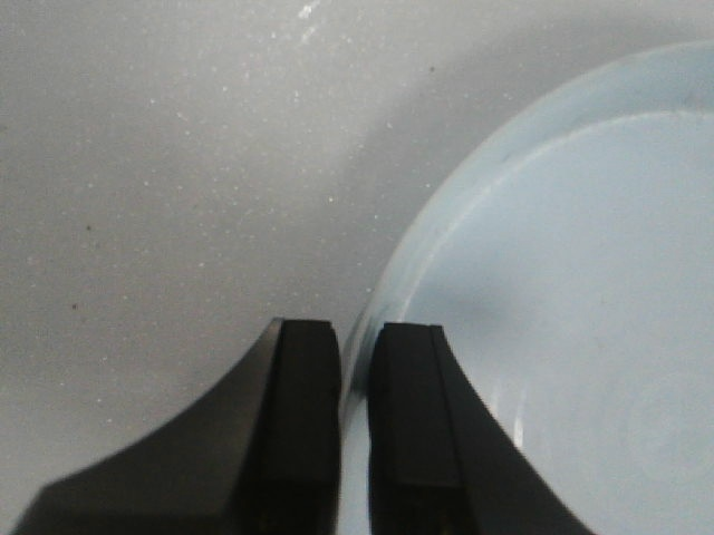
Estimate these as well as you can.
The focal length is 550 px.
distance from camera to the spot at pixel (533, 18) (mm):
128
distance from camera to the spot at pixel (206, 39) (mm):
118
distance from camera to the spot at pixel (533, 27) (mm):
128
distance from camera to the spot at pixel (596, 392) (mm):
134
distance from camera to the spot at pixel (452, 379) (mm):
96
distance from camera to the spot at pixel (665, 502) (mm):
137
